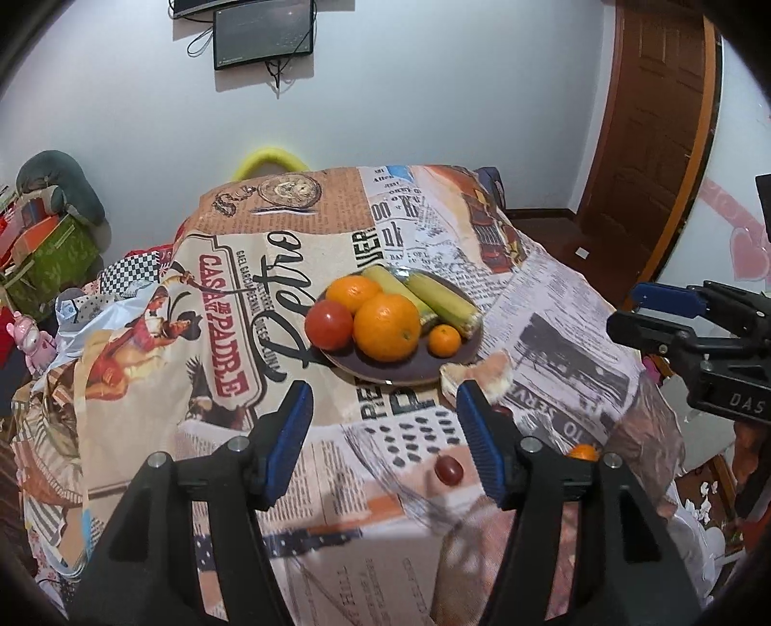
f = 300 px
Give me the width of the red tomato at pixel x=327, y=320, please. Roughly is fine.
Roughly 5 cm

how far away is the red tomato at pixel x=327, y=320 from the camera in this shot
Roughly is fine.
Roughly 27 cm

Based on this photo, what's the distance between the newspaper-print cloth at pixel x=357, y=535 and the red tomato at pixel x=327, y=320? Roughly is fine.
Roughly 19 cm

